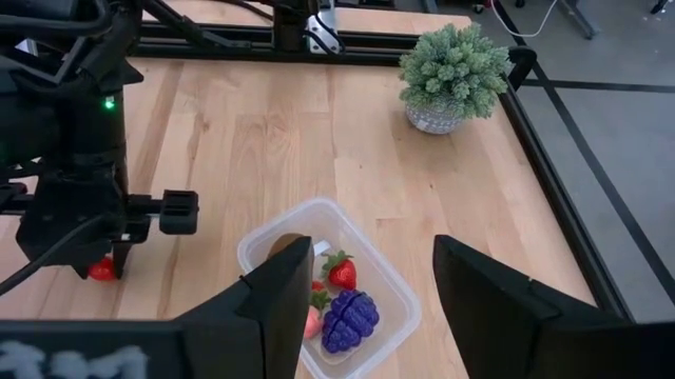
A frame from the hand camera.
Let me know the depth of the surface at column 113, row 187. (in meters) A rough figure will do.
0.28
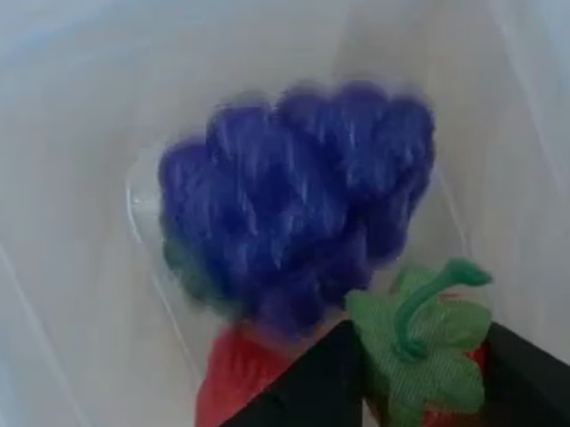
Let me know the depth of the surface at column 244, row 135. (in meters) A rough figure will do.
0.10
